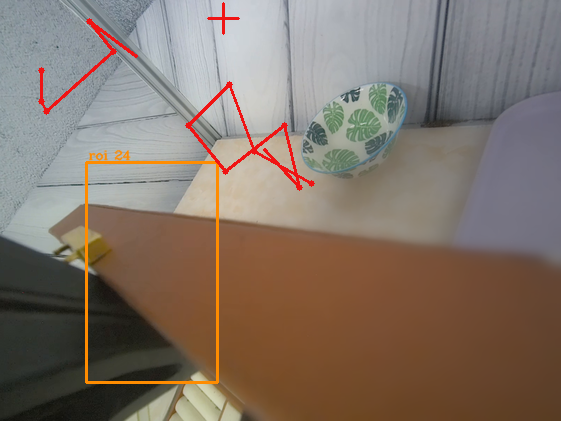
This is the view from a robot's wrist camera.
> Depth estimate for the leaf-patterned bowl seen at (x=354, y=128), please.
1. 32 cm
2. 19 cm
1.
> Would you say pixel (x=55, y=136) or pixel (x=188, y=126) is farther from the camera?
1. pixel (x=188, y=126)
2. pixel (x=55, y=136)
1.
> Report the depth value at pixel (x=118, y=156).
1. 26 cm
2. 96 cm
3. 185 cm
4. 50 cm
4.
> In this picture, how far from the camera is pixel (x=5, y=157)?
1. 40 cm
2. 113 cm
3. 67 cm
1.
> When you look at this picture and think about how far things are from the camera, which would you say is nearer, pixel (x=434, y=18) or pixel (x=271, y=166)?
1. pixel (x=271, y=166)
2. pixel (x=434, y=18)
2.
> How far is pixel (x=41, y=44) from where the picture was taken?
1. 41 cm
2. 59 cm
1.
